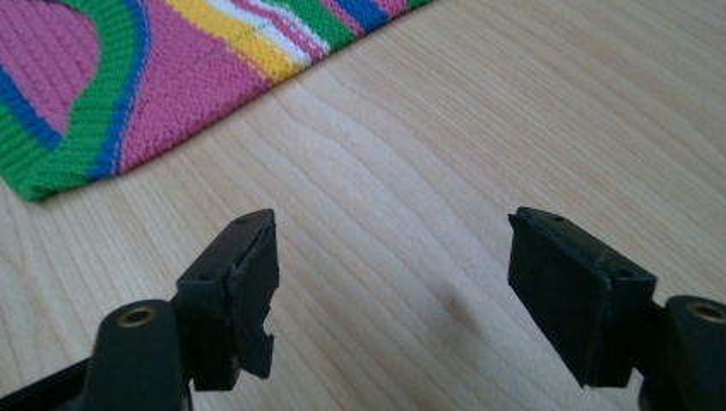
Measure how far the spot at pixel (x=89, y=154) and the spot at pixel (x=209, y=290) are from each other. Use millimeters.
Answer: 116 millimeters
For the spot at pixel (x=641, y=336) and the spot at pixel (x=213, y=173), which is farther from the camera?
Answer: the spot at pixel (x=213, y=173)
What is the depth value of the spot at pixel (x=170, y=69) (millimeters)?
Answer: 157 millimeters
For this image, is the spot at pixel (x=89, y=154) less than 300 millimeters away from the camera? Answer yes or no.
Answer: yes
